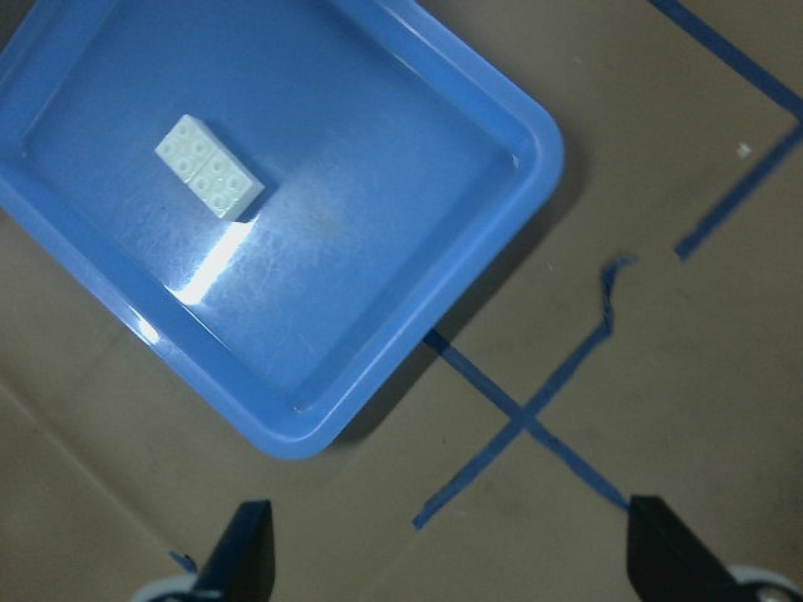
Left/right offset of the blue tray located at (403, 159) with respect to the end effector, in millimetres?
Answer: left by 13 millimetres
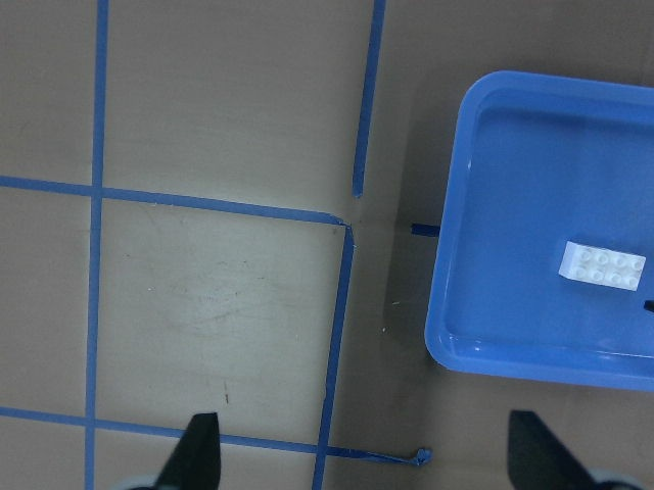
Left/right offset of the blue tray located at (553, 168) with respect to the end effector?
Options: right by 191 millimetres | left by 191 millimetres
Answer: right by 191 millimetres
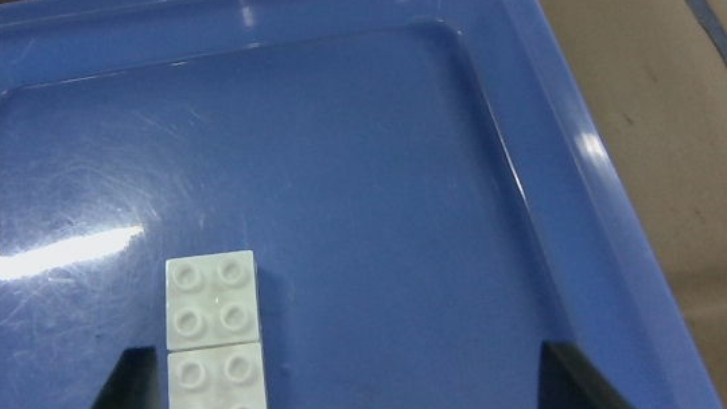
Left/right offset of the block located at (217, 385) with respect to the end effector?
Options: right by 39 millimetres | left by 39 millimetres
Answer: left by 39 millimetres
